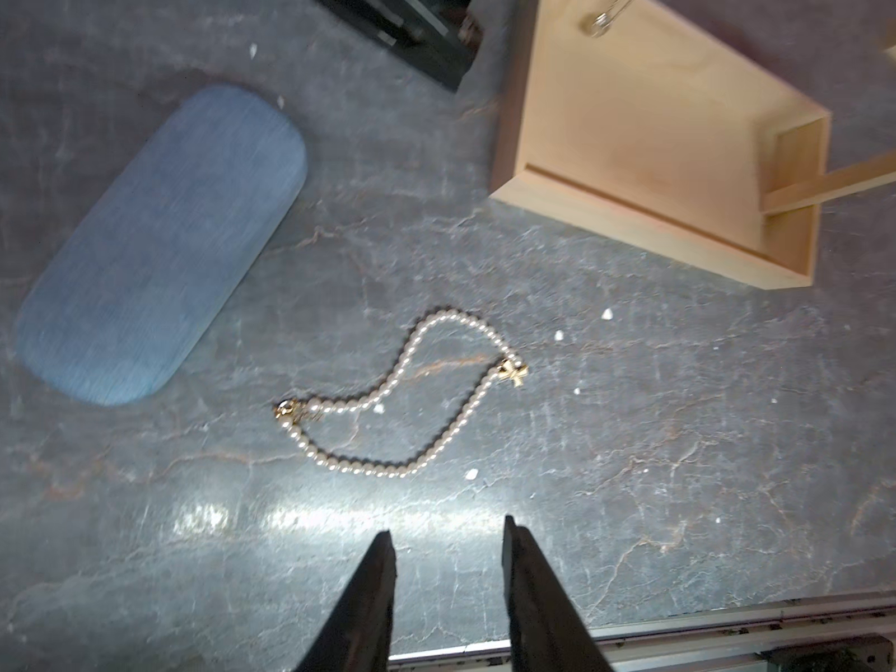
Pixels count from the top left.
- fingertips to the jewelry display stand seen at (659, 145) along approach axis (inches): 11.4
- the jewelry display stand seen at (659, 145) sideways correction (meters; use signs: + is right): 0.176
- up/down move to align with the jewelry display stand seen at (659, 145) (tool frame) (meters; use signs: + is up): 0.077
